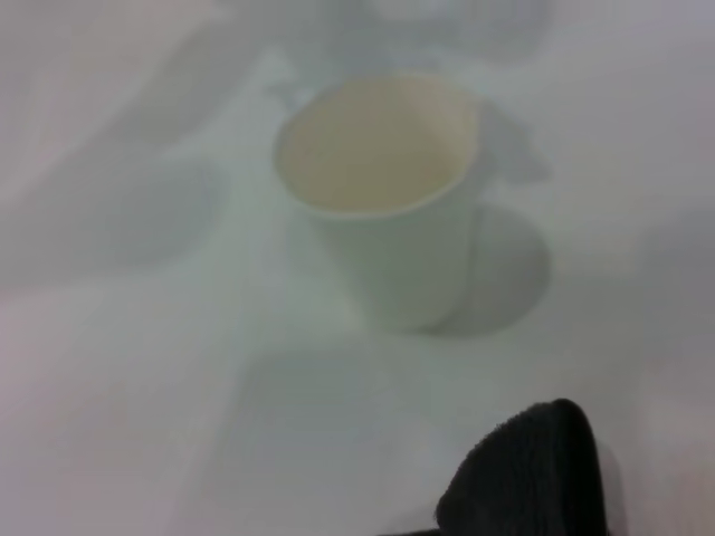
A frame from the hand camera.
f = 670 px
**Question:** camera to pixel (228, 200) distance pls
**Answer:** Around 35.2 centimeters

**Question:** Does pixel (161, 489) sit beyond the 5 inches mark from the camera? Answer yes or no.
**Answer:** Yes

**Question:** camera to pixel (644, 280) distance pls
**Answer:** Around 27.5 centimeters

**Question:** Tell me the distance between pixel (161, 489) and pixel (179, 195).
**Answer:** Around 16.1 centimeters

